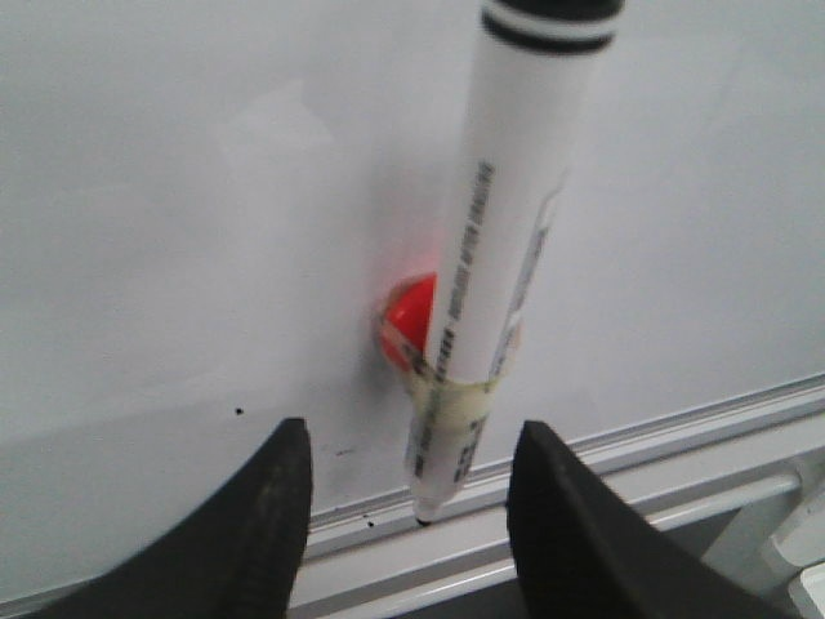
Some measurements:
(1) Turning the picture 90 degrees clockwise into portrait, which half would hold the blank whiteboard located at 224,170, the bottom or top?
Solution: top
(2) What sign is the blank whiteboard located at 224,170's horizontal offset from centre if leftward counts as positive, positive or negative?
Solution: positive
